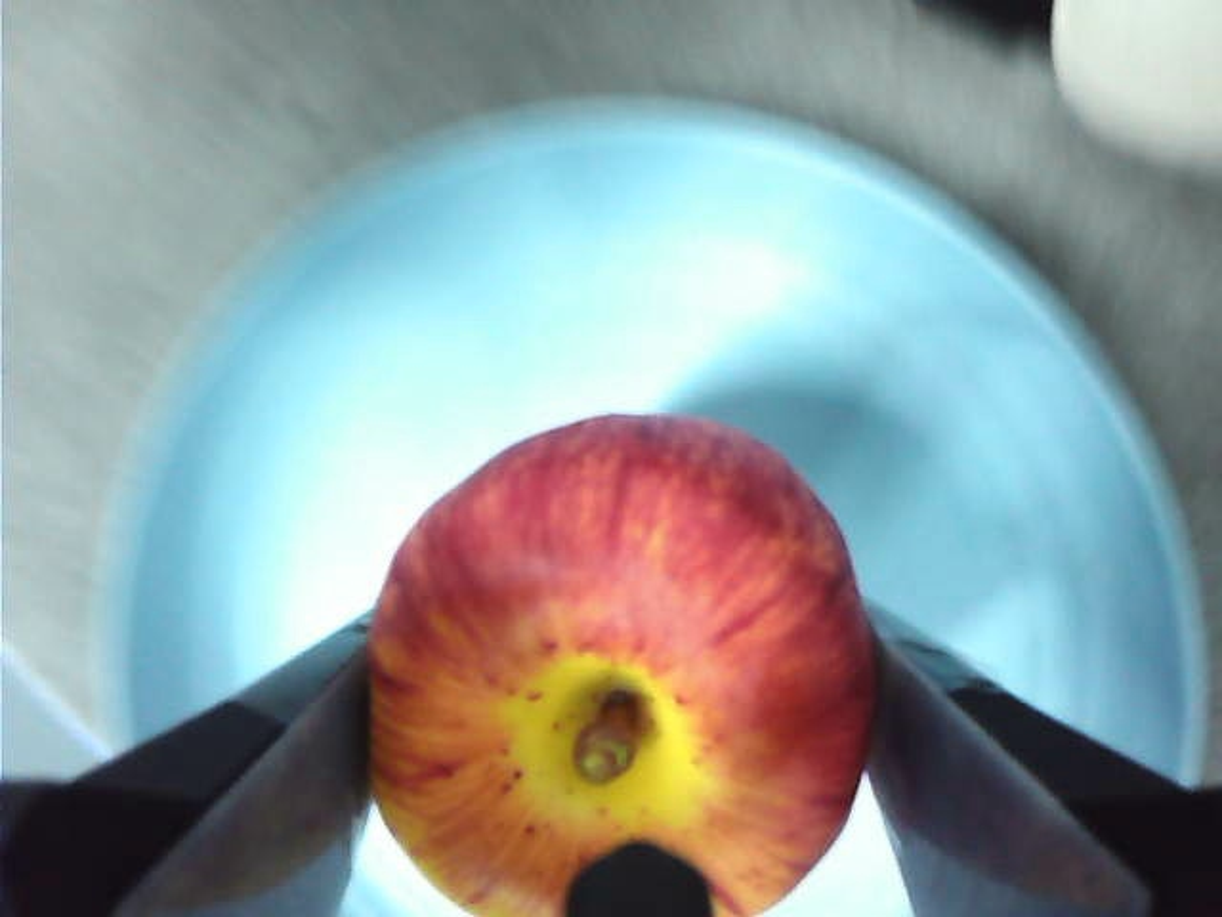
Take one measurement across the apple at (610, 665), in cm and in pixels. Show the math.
Actual size ≈ 6.0 cm
Edges: (371, 668), (873, 663)
Apparent size = √((873 − 371)² + (668 − 663)²) = 502 px
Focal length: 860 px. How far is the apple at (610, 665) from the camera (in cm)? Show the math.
Depth = focal length × actual size / apparent size = 860 × 6.0 / 502 = 10.3 cm
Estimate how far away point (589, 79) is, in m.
0.188
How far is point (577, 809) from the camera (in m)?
0.099
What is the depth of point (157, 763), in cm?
8.2
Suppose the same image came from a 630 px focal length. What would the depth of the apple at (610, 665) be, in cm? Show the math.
Depth = focal length × actual size / apparent size = 630 × 6.0 / 502 = 7.5 cm
